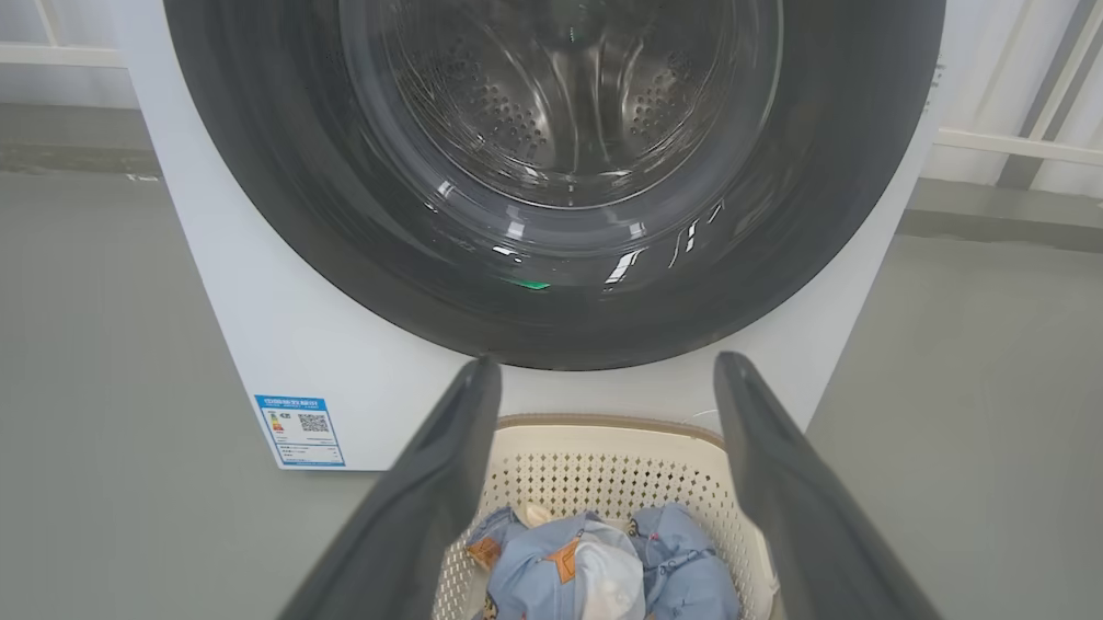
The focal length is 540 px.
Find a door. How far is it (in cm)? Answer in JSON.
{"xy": [833, 222], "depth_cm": 40.1}
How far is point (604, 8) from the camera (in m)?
0.395
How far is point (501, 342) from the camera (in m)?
0.455
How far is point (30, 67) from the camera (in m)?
1.091
